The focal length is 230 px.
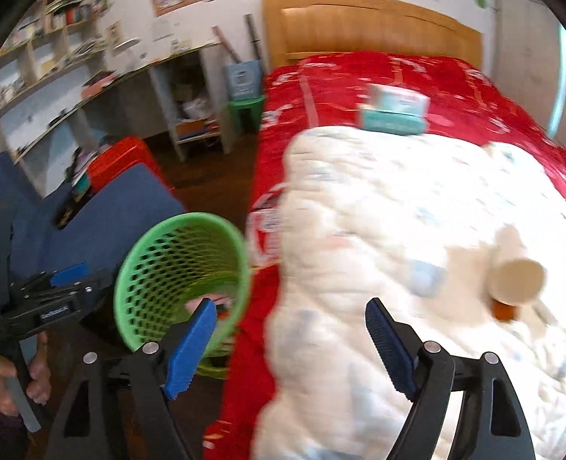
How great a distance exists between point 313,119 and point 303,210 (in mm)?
351

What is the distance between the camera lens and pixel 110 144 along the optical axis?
1.55 metres

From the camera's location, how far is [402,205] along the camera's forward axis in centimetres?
26.0

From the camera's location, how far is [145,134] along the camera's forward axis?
180.7cm

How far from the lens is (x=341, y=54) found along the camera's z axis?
109.7 cm

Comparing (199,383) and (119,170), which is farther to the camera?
(119,170)

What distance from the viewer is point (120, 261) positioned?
1.317 ft

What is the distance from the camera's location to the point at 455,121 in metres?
0.52

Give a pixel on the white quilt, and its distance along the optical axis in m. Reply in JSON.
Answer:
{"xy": [384, 218], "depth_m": 0.245}

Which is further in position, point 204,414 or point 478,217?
point 204,414

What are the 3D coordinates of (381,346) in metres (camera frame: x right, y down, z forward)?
(0.043, 0.050, 0.085)

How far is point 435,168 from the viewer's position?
1.066 feet

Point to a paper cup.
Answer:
(519, 282)

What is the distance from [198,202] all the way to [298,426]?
119.9cm

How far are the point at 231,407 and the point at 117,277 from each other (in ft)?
1.23

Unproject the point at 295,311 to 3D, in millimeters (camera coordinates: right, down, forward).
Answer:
(12, 77, 208)

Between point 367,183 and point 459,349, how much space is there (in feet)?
0.77

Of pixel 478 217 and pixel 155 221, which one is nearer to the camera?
pixel 478 217

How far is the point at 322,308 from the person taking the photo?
0.655ft
